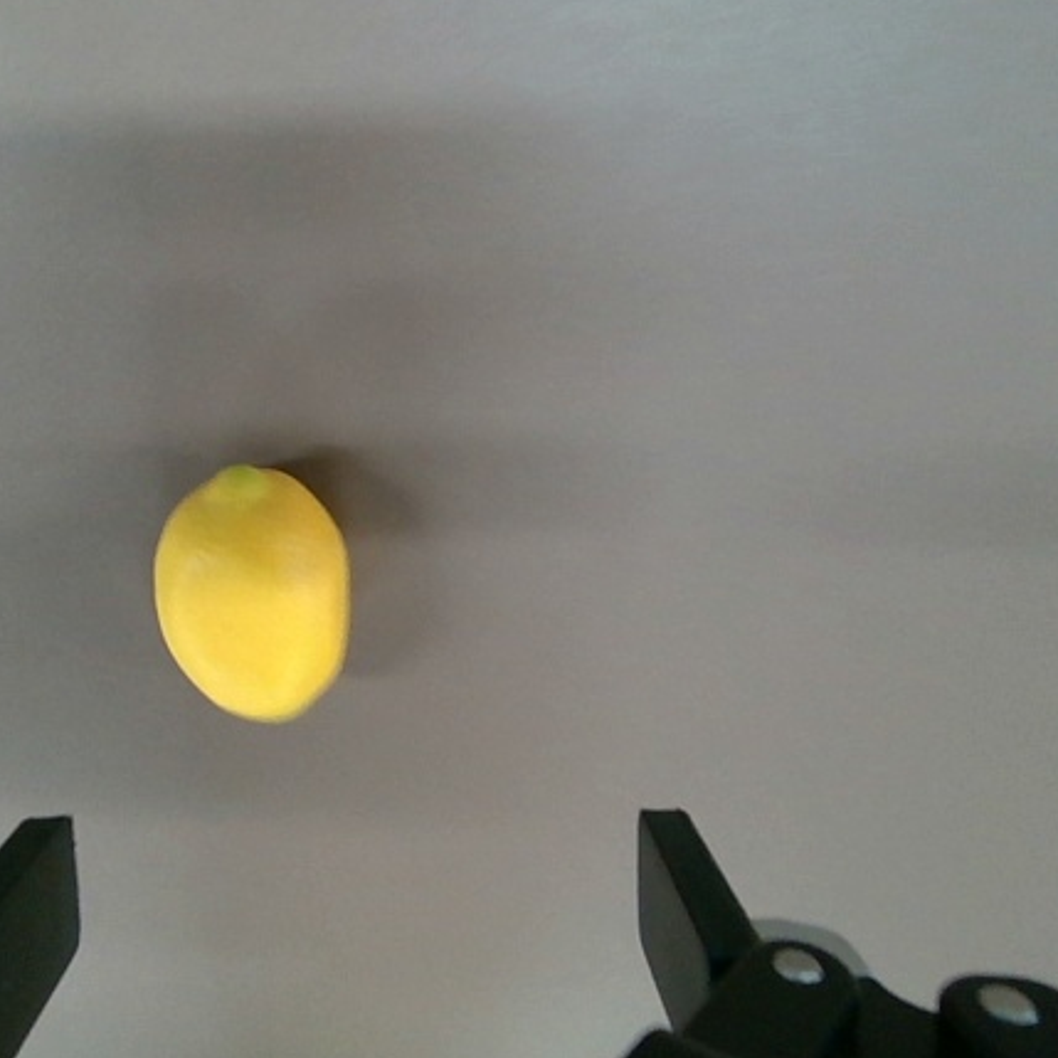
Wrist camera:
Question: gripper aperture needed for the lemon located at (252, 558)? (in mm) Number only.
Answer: 64

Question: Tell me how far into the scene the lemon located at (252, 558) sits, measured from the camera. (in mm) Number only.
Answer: 303

